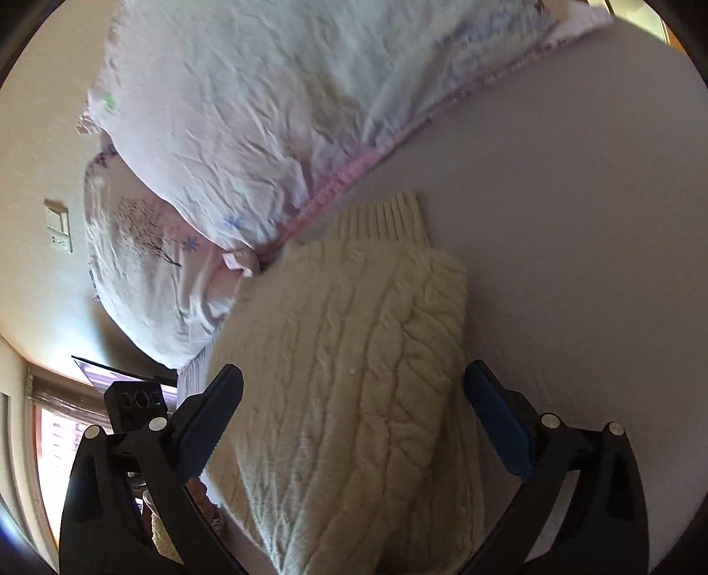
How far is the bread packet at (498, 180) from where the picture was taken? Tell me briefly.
There isn't a bread packet in this view.
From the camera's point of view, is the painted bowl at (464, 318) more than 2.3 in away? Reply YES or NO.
I don't see the painted bowl anywhere in the frame.
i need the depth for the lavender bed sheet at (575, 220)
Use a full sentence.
From where the picture was taken, the lavender bed sheet at (575, 220) is about 3.7 in away.
